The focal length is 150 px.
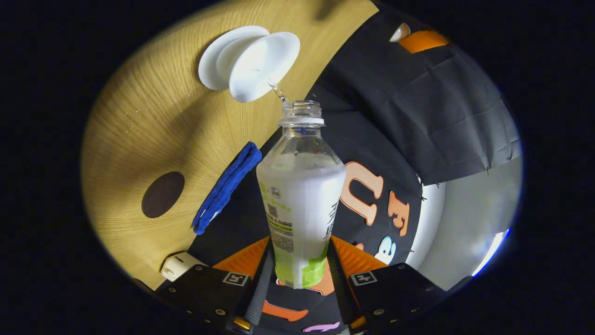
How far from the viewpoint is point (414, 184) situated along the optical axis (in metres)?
1.022

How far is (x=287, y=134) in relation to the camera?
0.093 m

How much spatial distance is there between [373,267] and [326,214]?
0.057 meters

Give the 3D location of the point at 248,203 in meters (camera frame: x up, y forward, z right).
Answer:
(-0.135, 0.516, -0.185)

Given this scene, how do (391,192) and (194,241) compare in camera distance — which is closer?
(194,241)

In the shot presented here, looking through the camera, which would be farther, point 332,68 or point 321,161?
point 332,68

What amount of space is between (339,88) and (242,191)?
0.765 meters

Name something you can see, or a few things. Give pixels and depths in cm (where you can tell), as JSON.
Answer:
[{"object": "bottle", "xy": [301, 200], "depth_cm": 8.2}, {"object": "coaster", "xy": [162, 195]}, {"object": "towel", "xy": [226, 186]}, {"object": "teacup", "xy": [264, 64]}, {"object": "water stream", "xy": [278, 93]}]

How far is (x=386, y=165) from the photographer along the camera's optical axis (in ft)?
2.762

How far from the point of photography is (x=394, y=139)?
87.8 centimetres

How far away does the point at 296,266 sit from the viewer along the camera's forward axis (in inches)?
4.12

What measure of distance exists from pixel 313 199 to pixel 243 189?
50.3 centimetres

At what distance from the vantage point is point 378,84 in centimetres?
66.1

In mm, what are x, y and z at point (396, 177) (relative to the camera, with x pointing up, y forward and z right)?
(-53, 873, 680)

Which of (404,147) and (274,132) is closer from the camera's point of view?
(274,132)

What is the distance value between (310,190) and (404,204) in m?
1.113

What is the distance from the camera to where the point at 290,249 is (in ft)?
0.325

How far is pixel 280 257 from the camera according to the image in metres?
0.109
